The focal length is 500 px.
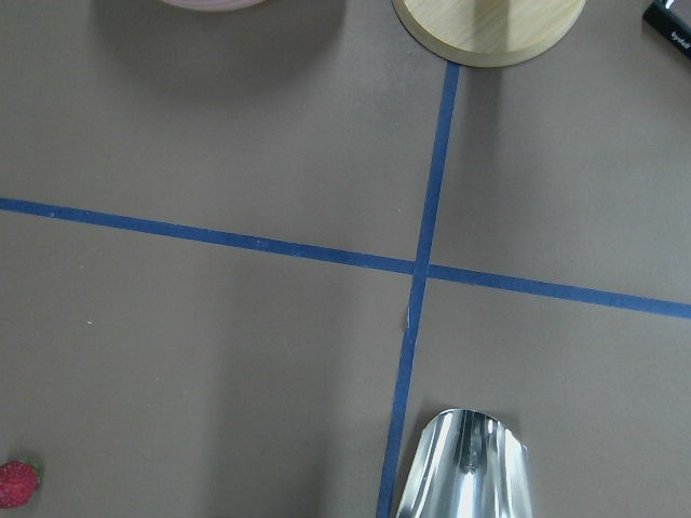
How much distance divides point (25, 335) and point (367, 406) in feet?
0.88

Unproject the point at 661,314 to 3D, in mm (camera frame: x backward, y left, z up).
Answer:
(-357, -226, -41)

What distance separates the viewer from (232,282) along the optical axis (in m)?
0.38

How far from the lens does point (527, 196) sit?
0.37 meters

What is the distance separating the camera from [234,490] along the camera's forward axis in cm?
36.7

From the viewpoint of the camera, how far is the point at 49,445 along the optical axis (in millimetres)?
378

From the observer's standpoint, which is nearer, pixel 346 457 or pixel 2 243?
pixel 346 457

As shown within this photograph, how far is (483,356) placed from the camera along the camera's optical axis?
0.36 m

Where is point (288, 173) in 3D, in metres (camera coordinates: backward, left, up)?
(-0.382, 0.044, 0.064)

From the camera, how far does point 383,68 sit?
38.3 centimetres

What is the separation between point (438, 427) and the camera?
35.1 centimetres

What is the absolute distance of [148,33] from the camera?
1.302ft

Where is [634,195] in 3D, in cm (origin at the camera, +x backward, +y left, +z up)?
(-36.5, -21.0, 4.5)

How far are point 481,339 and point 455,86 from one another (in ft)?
0.62

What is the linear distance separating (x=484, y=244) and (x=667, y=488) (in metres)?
0.21

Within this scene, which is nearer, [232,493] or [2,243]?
[232,493]

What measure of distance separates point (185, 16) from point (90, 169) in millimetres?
143

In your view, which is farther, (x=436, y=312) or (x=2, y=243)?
(x=2, y=243)

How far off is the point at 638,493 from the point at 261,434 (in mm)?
271

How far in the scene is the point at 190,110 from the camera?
390mm

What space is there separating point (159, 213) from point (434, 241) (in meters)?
0.21
